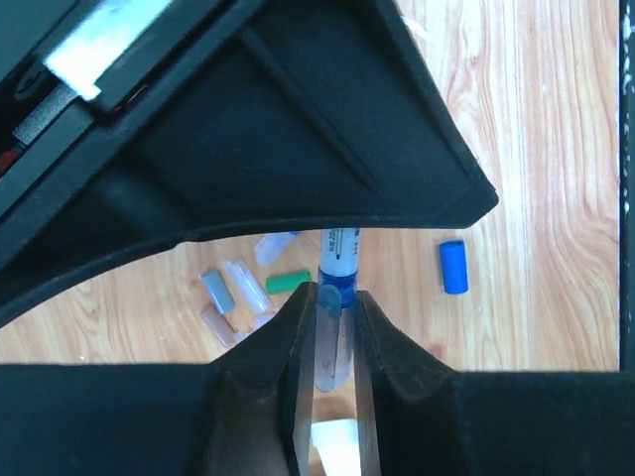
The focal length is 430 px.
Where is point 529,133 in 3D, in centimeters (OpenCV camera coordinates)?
(12.2, -6.0, 24.1)

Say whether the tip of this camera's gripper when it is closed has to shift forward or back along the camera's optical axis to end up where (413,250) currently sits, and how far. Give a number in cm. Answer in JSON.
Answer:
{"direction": "forward", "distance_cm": 12.4}

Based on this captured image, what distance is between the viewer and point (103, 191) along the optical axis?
0.082m

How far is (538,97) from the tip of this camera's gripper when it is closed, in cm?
17.7

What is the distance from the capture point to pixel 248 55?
0.082 metres

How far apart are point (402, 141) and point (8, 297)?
0.288ft

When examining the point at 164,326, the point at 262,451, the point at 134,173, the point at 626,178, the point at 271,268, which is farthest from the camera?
the point at 164,326

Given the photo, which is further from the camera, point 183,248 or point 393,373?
point 183,248

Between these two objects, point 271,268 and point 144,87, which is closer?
point 144,87

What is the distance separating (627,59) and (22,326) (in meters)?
0.464

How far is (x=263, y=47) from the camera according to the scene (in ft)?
0.252

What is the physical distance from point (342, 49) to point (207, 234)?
0.047 meters

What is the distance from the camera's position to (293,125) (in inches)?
3.65

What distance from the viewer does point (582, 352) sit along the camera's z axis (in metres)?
0.266

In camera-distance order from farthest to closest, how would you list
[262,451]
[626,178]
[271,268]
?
[271,268]
[626,178]
[262,451]

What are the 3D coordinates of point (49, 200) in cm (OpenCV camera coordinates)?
(-4.6, -0.6, 7.5)

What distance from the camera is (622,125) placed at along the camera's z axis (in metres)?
0.230

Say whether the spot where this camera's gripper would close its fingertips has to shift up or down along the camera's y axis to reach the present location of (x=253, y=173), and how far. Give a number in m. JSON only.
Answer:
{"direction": "up", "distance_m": 0.034}

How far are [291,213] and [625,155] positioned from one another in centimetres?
22.8

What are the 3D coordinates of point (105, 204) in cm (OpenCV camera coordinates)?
(-4.1, -0.6, 8.4)

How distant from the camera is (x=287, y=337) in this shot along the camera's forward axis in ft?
0.318

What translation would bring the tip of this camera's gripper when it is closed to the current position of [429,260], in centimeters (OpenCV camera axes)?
(6.6, -0.6, 12.4)

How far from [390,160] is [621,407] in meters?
0.078

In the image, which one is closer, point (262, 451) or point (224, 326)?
point (262, 451)

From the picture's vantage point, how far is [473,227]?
0.858 ft

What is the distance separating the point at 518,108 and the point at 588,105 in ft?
0.123

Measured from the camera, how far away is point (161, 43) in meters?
0.066
